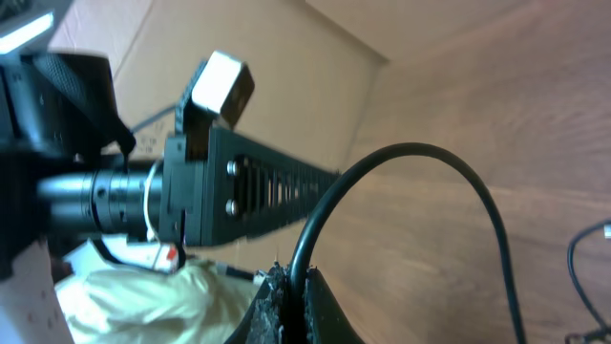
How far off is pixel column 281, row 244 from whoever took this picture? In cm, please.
About 93.3 centimetres.

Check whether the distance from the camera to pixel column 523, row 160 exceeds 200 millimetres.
Yes.

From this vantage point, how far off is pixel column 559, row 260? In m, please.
About 0.396 metres.

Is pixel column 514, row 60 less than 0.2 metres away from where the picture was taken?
No.

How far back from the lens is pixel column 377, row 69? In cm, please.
About 103.7 centimetres.

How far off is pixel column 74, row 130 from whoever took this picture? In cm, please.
About 19.3 centimetres.

